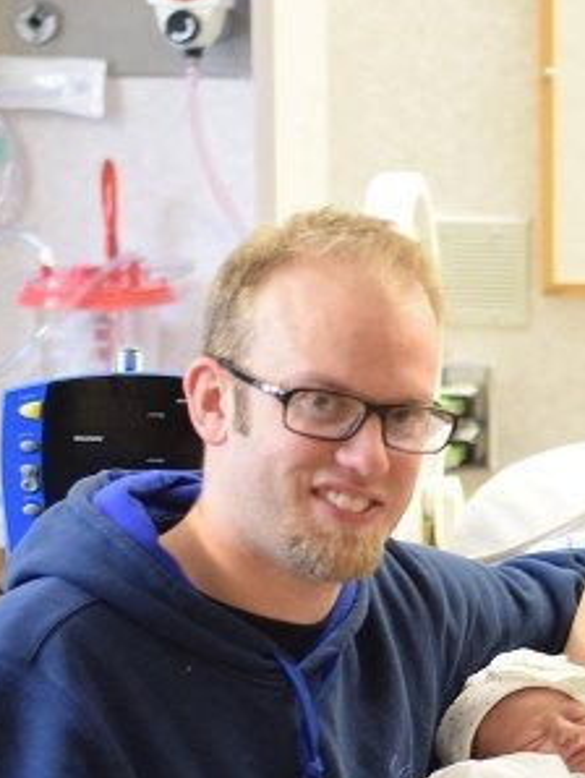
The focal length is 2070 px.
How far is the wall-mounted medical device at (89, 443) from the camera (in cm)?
214.8
